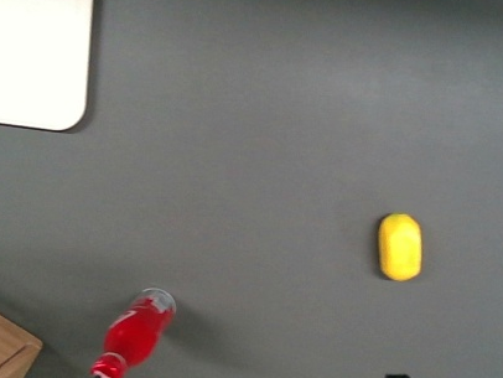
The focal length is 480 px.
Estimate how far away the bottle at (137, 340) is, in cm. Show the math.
Real size ≈ 4.8 cm
Endpoints: (115, 322), (150, 352)
Size in pixels = √((150 − 115)² + (352 − 322)²) = 46 px
Distance from the camera = focal length × real size / size in pixels = 480 × 4.8 / 46 = 50.1 cm
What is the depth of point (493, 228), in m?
0.596
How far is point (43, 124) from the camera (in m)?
0.572
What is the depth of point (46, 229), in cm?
59.9
